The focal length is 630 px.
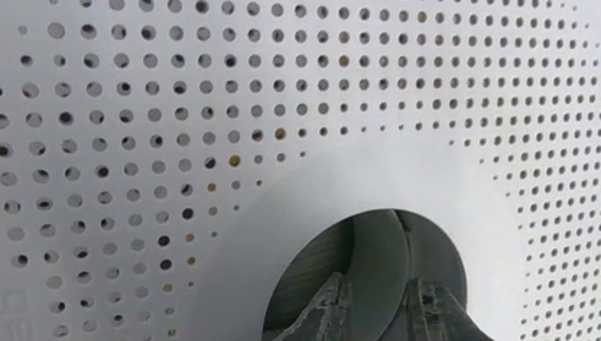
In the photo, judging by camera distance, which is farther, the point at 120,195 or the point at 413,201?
the point at 413,201

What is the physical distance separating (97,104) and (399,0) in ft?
0.20

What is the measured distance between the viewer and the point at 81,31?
0.11 metres

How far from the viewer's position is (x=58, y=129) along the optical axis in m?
0.11

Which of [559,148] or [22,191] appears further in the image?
[559,148]

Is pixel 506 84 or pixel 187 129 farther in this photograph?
pixel 506 84

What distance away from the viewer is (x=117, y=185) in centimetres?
11.6

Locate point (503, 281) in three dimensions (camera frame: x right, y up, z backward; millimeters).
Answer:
(53, -29, -157)

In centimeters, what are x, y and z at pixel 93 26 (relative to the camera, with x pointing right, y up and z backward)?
(-3.4, 2.4, -11.2)

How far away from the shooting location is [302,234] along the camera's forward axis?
133 millimetres

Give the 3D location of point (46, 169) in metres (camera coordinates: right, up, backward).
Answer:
(-0.042, 0.000, -0.112)

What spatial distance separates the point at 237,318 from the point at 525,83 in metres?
0.09

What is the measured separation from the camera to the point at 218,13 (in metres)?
0.12

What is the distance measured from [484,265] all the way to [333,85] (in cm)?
6.3

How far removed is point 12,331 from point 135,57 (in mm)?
52

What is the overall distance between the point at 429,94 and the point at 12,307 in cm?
9.0

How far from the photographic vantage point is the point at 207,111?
0.400 ft

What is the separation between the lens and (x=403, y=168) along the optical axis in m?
0.14

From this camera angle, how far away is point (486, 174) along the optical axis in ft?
0.48

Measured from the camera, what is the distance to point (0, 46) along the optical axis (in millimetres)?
106
